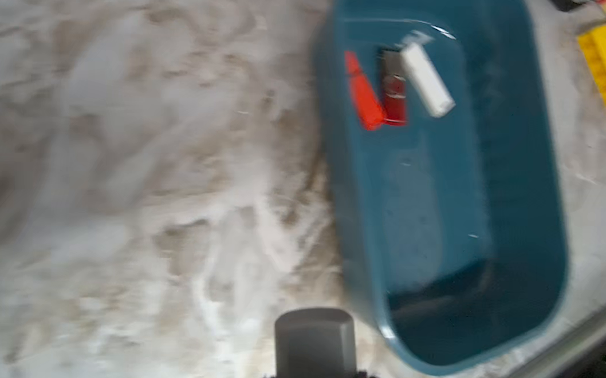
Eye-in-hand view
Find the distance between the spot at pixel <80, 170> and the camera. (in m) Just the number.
0.217
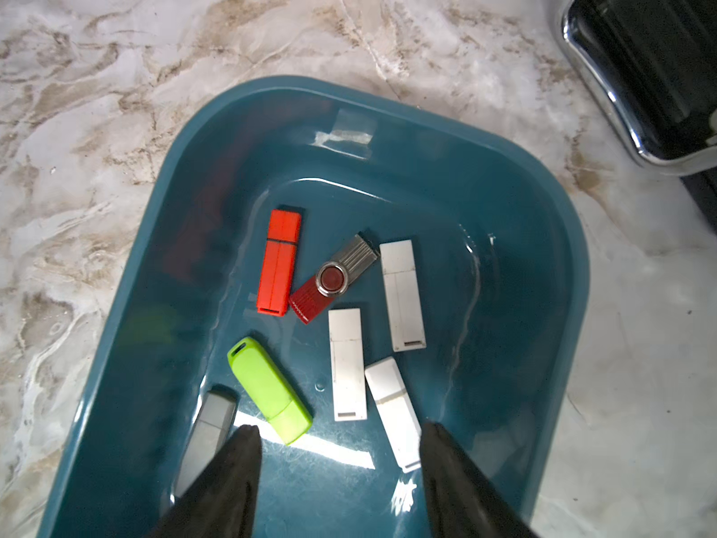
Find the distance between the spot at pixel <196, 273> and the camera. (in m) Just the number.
0.147
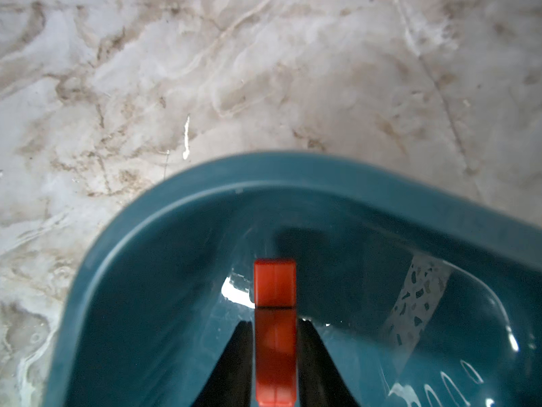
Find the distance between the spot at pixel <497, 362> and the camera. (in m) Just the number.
0.096
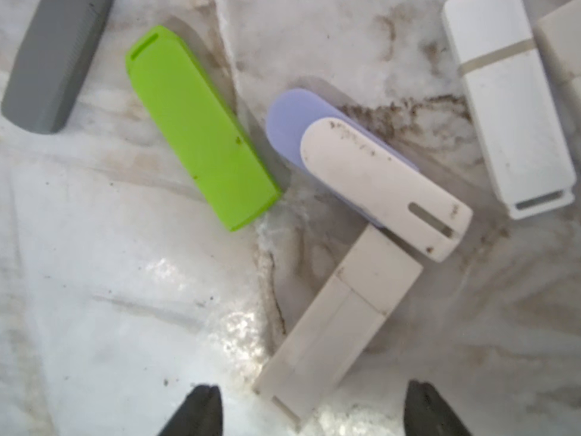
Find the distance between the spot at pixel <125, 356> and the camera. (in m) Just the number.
0.132
